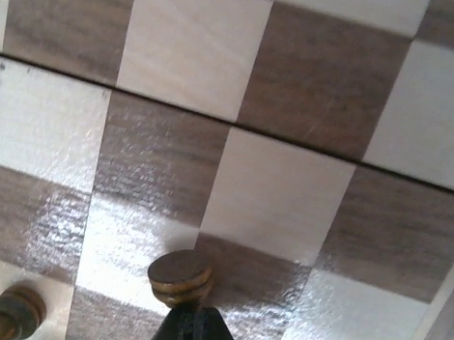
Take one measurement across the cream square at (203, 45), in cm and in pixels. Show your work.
Real size ≈ 3.0 cm
Opposite edges: (129, 25), (253, 60)
Apparent size = √((253 - 129)² + (60 - 25)²) = 129 px
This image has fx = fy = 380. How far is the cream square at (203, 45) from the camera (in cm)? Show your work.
Depth = focal length × real size / apparent size = 380 × 3.0 / 129 = 8.8 cm
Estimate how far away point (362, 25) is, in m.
0.080
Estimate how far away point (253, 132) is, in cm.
9.0
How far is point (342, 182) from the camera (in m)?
0.090
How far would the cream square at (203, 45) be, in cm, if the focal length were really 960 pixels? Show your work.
Depth = focal length × real size / apparent size = 960 × 3.0 / 129 = 22.3 cm
